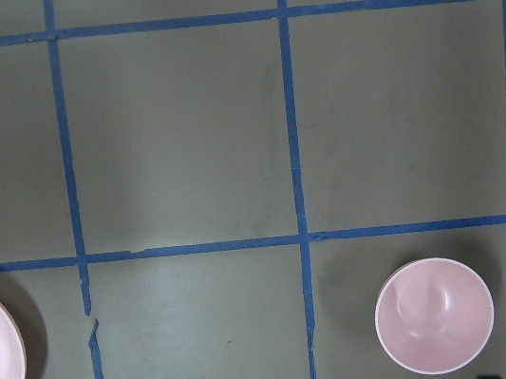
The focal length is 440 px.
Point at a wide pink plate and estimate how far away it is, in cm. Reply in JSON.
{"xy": [11, 344], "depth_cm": 47.8}
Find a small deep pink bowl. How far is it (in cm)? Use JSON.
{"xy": [435, 304], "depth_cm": 49.0}
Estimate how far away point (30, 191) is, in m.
0.47
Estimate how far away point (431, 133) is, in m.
0.47
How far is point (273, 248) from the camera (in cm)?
48.3
